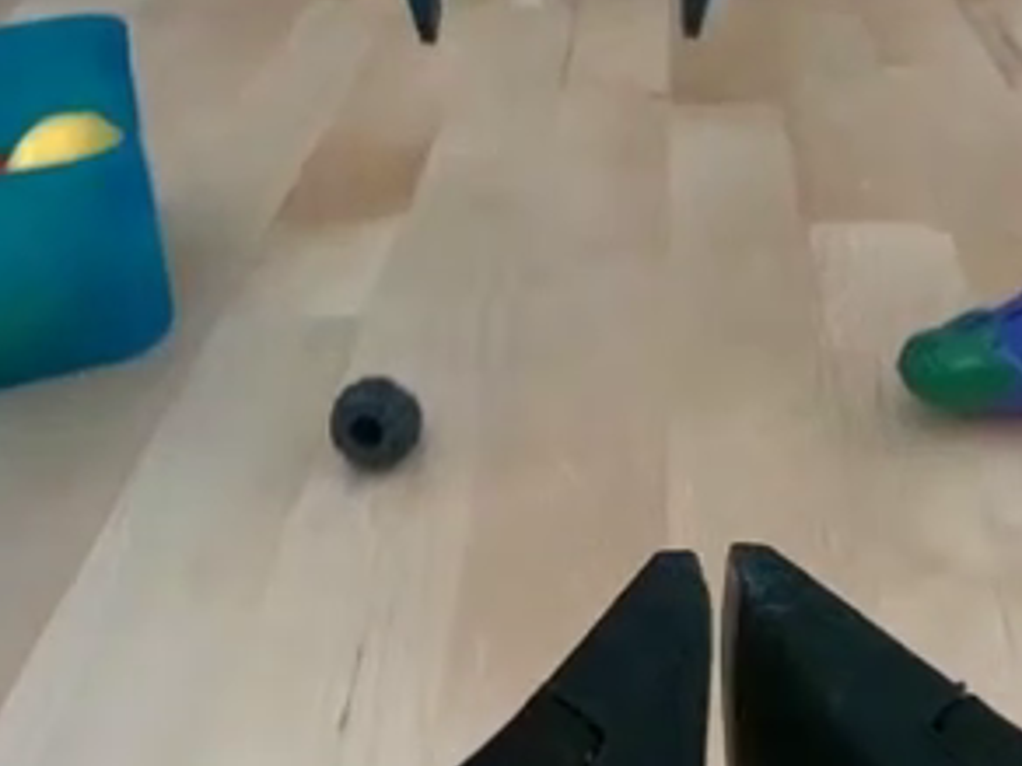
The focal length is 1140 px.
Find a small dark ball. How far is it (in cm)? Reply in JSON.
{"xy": [376, 410], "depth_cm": 28.3}
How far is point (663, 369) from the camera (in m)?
0.322
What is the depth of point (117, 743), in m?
0.228
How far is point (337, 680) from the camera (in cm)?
23.9
